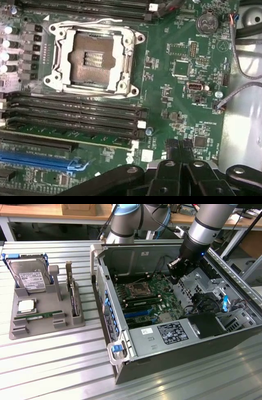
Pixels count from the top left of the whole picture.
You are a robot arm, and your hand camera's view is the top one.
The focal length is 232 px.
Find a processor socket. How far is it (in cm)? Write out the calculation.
Pixel: (92, 60)
Edge pixels: (53, 54), (131, 63)
Span in the image = sqrt((131 - 53)^2 + (63 - 54)^2) = 79 px
Real span ≈ 8.4 cm
Depth = focal length * real span / span in the image = 232 * 8.4 / 79 = 24.7 cm
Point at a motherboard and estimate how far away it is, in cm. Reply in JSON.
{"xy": [182, 49], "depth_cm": 24.2}
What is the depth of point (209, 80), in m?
0.24
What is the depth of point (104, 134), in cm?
24.1
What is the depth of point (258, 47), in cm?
25.5
